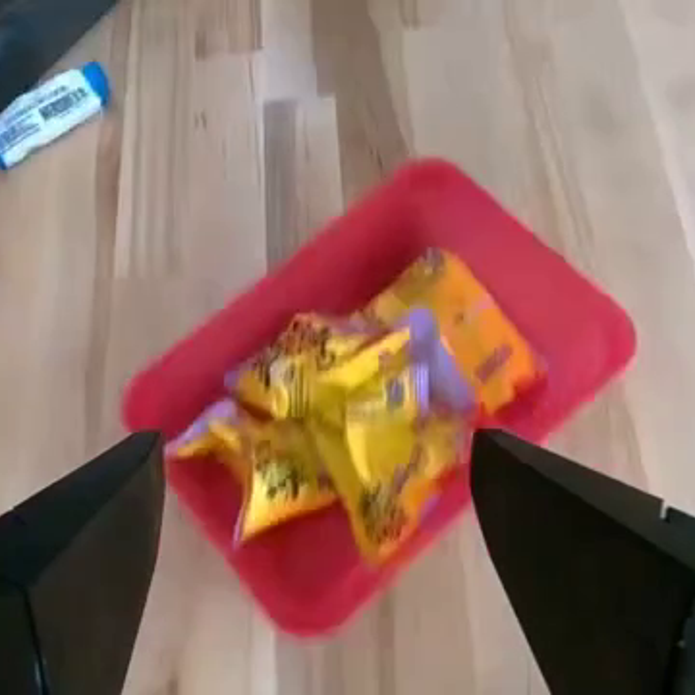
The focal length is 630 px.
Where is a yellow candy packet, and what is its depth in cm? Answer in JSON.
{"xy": [437, 286], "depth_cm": 31.4}
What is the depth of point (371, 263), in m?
0.323
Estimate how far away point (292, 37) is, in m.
0.400
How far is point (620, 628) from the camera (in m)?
0.068
